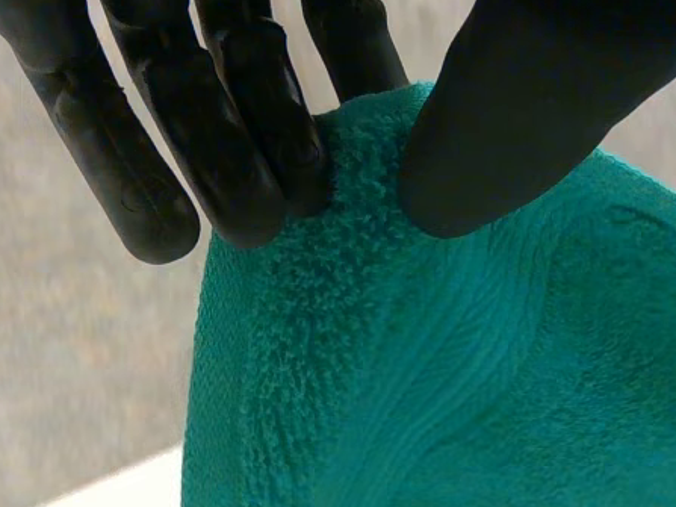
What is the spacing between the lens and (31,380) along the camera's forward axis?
2.100ft

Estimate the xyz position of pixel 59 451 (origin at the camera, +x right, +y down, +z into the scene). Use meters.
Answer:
(-0.316, 0.225, 0.659)

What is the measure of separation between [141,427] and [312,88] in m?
0.45

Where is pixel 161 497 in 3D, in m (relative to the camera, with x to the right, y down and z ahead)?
(-0.183, 0.252, 0.606)

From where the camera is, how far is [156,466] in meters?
0.67

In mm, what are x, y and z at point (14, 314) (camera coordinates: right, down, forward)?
(-350, 66, 626)

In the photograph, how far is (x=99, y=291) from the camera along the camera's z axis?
25.70 inches

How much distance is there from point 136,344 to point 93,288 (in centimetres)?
8.1

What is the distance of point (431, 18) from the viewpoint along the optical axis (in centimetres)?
75.0

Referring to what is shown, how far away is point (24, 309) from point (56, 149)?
6.97 inches

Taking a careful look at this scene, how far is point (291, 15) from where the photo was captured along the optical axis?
0.69m

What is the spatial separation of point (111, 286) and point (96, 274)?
21 millimetres

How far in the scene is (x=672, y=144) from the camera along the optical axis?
0.91m

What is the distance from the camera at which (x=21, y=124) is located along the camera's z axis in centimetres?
60.7

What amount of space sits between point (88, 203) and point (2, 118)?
0.395 ft

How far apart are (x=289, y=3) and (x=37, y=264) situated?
16.10 inches

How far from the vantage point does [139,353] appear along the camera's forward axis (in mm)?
677

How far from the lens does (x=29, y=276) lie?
0.63 meters
